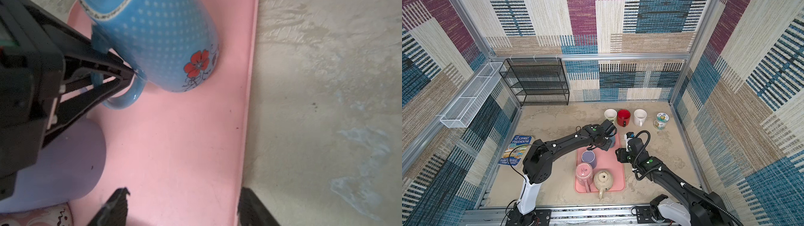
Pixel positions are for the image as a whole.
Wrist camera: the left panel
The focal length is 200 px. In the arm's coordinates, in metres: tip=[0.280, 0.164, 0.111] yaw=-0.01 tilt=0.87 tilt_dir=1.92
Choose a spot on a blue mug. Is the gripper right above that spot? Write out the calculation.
Blue mug: at (161, 29)
Going straight down, the gripper lands at: (221, 183)
Offset right in the image ≈ -0.015 m
Offset up in the image ≈ 0.092 m
Image right, in the arm's axes = (cos(yaw), sin(yaw)) = (cos(-0.01), sin(-0.01)) = (1.000, -0.010)
Image up, in the arm's axes = (-sin(yaw), cos(yaw)) = (0.010, 1.000)
Move = offset right × image right + offset up × image up = -0.015 × (1.000, -0.010) + 0.092 × (0.010, 1.000) = (-0.014, 0.092) m
Target = tip + move = (0.280, 0.164) + (-0.014, 0.092) = (0.266, 0.256) m
Length of the move = √((-0.014)² + 0.092²) = 0.093 m
Lined up (within 0.02 m)? 0.093 ≥ 0.02, so no
